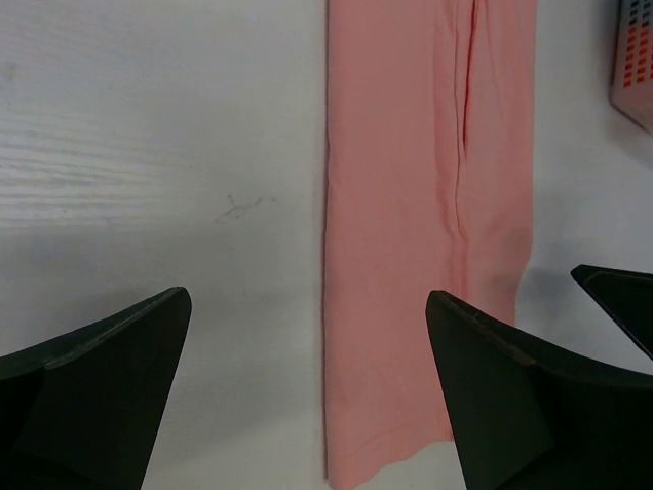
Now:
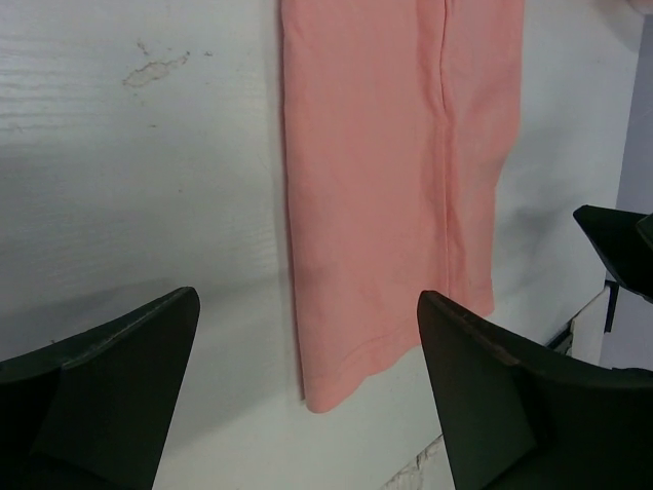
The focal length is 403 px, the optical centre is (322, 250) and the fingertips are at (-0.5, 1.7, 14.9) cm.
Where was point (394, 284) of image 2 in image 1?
[414, 379]
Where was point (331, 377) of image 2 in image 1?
[353, 459]
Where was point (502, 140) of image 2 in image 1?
[516, 257]
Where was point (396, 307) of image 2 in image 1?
[416, 401]
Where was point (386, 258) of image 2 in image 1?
[406, 356]
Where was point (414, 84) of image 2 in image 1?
[433, 214]
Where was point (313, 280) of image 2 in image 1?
[341, 371]
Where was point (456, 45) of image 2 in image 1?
[470, 182]
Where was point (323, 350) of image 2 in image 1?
[347, 433]
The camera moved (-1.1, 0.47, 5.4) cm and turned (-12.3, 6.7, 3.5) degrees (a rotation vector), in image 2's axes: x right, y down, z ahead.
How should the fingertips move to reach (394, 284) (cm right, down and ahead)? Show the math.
In image 1: (414, 379)
Lens distortion: small
Corrected for the turn = (414, 379) rotated by (12.3, -6.7, -3.5) degrees = (367, 283)
Disparity in x = 367 - 394 = -27 px
Pixels from centre = 367 - 322 = 45 px
Depth = (focal length * move right - pixels from centre * move ahead) / disparity = (403 * (-1.1) - 45 * 5.4) / (-27) = (-443.3 - 243) / (-27) = -686.3 / (-27) = 25.4 cm
Right of the camera = (x - centre x) * depth / focal length = (394 - 322) * 25.4 / 403 = 4.5 cm
Down from the camera = (y - centre y) * depth / focal length = (284 - 250) * 25.4 / 403 = 2.1 cm
From the fingertips = (right, down, depth) - fingertips = (4.5, 2.1, 25.4) - (-0.5, 1.7, 14.9) = (5.0, 0.4, 10.5) cm
Between the fingers? no
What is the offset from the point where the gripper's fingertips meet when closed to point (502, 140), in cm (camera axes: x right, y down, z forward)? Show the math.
In image 1: (516, 257)
Lens distortion: small
Corrected for the turn = (516, 257) rotated by (12.3, -6.7, -3.5) degrees = (462, 161)
Disparity in x = 462 - 502 = -40 px
Pixels from centre = 462 - 322 = 140 px
Depth = (focal length * move right - pixels from centre * move ahead) / disparity = (403 * (-1.1) - 140 * 5.4) / (-40) = (-443.3 - 756) / (-40) = -1199.3 / (-40) = 30.0 cm
Right of the camera: about 13.6 cm
Down from the camera: about -8.3 cm
From the fingertips = (right, down, depth) - fingertips = (13.6, -8.3, 30.0) - (-0.5, 1.7, 14.9) = (14.1, -10.0, 15.1) cm
Between the fingers? no
